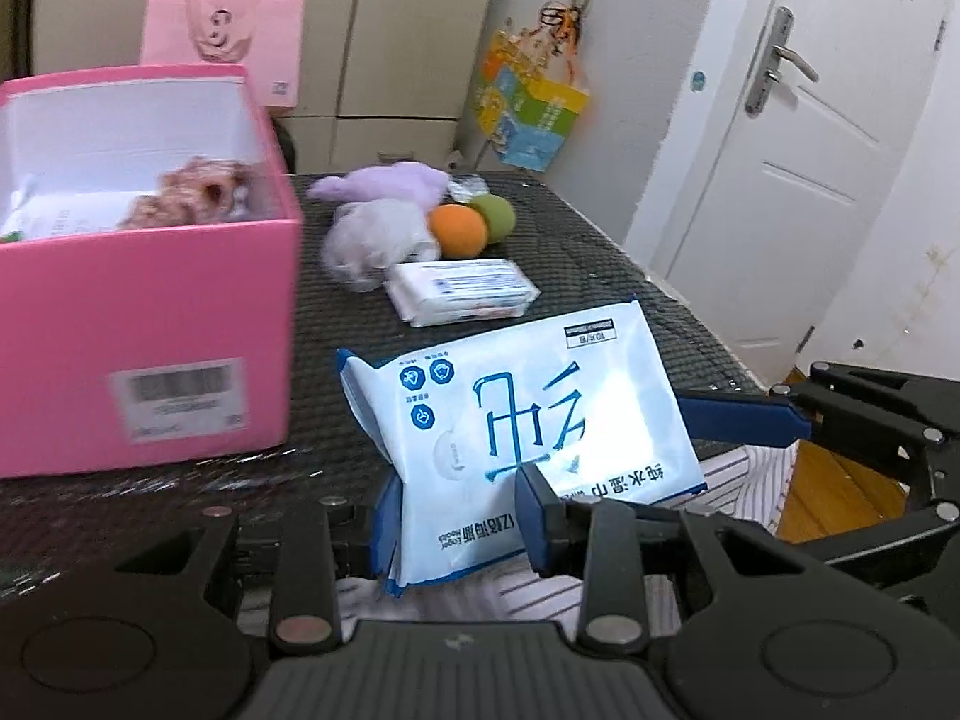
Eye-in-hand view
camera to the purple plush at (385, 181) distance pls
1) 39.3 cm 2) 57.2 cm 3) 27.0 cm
1
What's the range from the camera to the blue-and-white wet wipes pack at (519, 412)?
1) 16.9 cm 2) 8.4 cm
1
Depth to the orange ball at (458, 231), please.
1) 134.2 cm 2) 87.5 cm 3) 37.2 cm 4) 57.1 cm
3
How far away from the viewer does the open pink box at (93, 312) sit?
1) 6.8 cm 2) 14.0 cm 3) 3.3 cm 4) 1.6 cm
2
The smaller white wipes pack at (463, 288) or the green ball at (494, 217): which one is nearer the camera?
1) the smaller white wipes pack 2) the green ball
1
